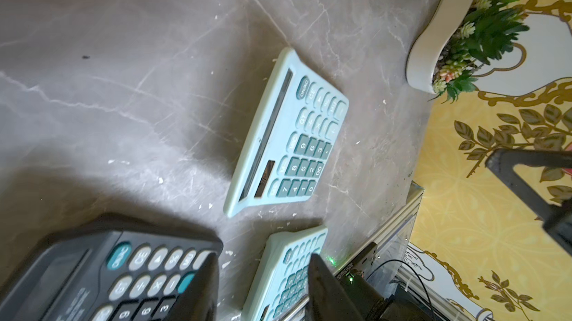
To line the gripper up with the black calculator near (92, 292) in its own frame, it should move 103 mm to the left and 56 mm down.
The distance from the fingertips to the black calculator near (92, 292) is 119 mm.
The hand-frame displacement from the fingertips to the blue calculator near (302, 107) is 38 mm to the right, 19 mm up and 127 mm forward.
